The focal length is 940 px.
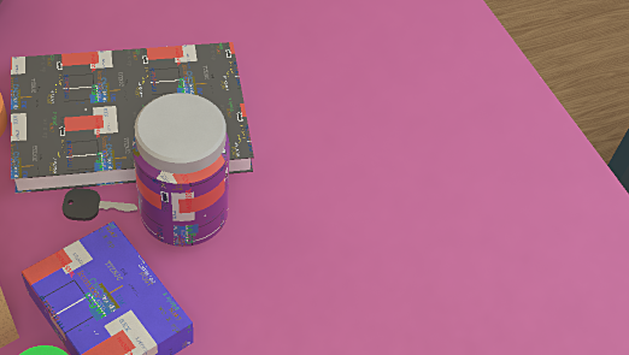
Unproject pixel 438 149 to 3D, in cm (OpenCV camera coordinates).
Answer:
(9.5, -2.1, 72.4)

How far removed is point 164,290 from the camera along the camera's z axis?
59.6 cm

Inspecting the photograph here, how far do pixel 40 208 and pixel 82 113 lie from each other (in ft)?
0.261

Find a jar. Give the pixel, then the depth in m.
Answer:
(182, 169), 0.579 m

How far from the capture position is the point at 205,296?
62.9cm

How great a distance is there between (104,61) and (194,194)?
0.596ft

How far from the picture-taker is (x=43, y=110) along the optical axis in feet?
2.266

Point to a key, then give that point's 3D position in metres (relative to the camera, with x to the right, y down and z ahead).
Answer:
[90,205], at (-0.158, 0.020, 0.661)

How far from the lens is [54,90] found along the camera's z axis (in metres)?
0.702

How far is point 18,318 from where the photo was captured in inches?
23.91

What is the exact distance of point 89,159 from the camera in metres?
0.667

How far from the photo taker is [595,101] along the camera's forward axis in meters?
2.066

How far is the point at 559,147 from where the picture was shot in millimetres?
736

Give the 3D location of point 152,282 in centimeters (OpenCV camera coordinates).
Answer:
(-10.4, 6.7, 59.9)
